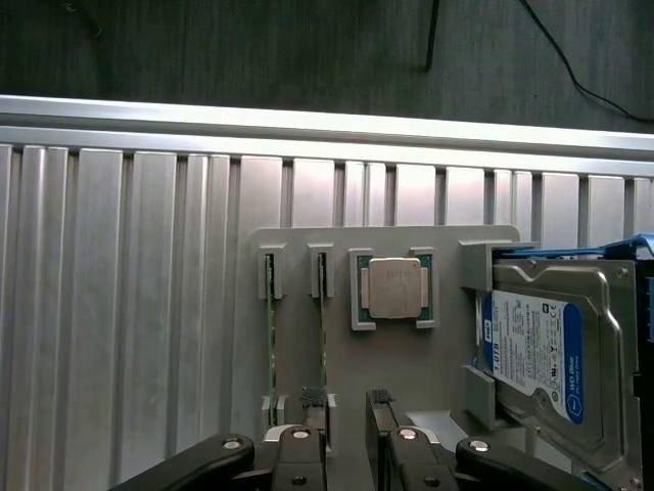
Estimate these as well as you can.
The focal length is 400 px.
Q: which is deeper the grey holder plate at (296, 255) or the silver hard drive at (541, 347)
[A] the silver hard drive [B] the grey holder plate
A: B
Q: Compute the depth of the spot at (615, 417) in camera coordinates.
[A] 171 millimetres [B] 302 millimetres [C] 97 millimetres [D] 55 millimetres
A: A
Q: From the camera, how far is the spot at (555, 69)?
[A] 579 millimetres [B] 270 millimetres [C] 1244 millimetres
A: C
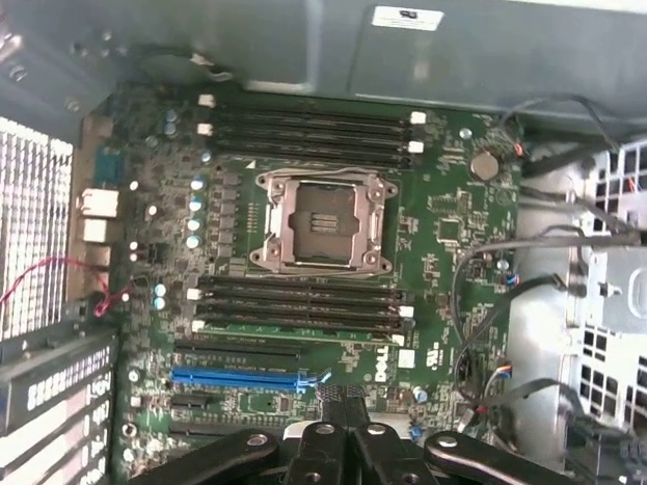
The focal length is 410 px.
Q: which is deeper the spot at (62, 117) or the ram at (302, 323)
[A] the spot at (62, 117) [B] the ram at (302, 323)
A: B
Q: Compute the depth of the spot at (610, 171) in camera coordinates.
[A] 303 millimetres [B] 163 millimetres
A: A
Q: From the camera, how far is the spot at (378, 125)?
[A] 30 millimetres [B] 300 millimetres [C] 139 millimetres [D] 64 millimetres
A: B
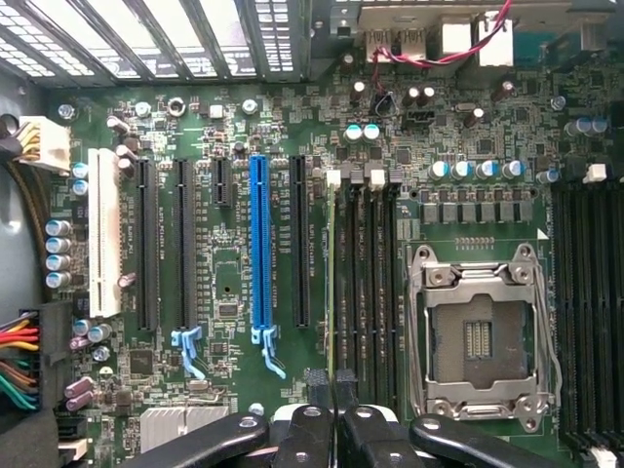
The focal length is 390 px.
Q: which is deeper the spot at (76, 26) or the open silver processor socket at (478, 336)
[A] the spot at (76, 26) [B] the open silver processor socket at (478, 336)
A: B
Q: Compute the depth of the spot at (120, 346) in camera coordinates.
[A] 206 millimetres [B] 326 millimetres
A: A
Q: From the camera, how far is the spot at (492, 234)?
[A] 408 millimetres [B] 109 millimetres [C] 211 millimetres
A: C
